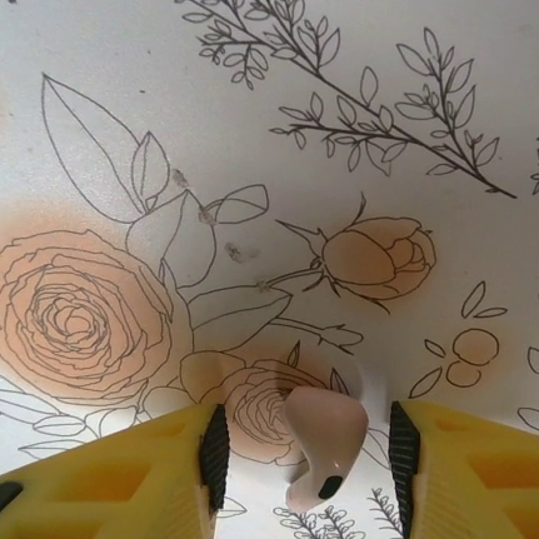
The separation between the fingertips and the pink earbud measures 0.8 cm.
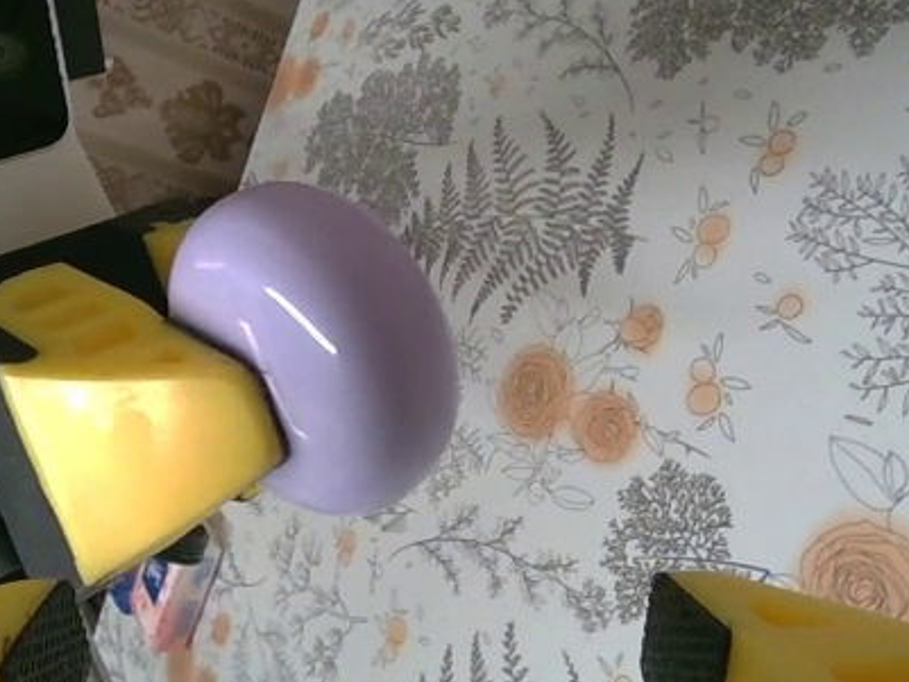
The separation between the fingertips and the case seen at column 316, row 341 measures 3.2 cm.
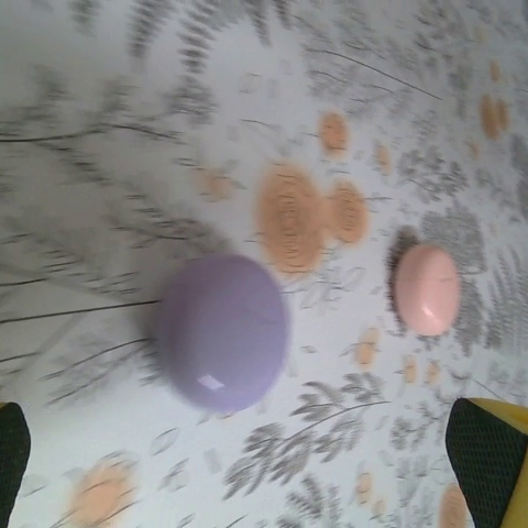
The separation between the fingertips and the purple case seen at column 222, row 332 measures 3.2 cm.
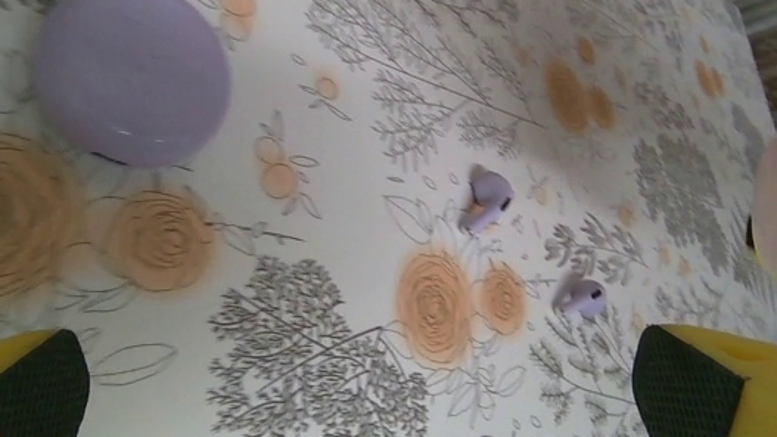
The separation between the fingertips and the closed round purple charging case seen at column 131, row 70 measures 8.6 cm.
